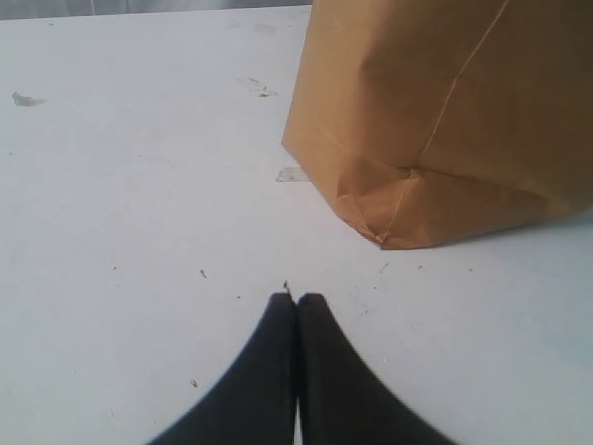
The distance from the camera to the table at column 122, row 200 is 36.1 centimetres.
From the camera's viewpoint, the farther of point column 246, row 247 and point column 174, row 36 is point column 174, row 36.
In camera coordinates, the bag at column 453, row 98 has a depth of 28.8 centimetres.
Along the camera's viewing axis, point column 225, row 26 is 62.4 centimetres out.
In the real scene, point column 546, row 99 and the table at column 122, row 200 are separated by 29.1 centimetres, point to point.
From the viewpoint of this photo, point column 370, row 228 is 35.0 centimetres away.
